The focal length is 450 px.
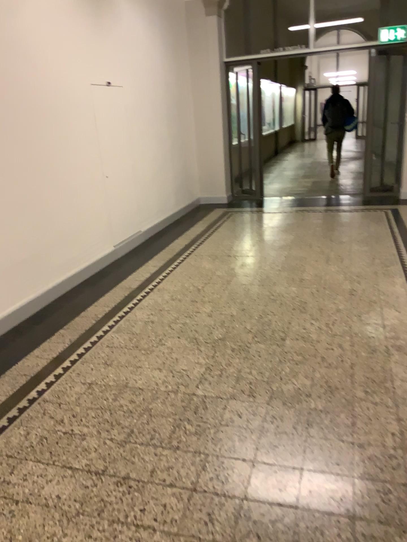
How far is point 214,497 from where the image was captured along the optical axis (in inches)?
67.5

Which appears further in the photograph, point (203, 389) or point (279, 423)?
point (203, 389)

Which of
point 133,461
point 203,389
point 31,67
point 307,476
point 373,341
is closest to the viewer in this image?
point 307,476

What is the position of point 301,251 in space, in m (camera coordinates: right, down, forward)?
(0.98, -0.13, 4.48)

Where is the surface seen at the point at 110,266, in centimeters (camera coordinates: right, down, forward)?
(-92, 2, 447)

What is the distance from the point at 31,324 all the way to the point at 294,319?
1929 millimetres

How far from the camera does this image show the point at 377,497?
5.43ft

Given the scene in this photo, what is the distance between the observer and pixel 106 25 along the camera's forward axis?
4641 millimetres

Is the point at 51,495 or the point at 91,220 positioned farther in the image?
the point at 91,220

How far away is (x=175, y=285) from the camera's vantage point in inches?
151

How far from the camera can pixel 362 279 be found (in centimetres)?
372

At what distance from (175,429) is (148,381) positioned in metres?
0.46

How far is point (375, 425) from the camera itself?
2020 mm

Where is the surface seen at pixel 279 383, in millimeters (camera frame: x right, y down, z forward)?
(412, 631, 2395)

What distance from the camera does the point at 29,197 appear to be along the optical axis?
3537 millimetres

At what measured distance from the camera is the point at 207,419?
2.15 meters

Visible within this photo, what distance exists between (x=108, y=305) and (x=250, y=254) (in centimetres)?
161

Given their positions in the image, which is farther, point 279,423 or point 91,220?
point 91,220

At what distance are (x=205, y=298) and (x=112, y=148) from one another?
2188 mm

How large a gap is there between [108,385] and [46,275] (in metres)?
1.63

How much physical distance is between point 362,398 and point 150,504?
1138mm

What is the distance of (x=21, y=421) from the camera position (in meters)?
2.22

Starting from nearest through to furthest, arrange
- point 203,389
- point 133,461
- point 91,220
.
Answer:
point 133,461 < point 203,389 < point 91,220
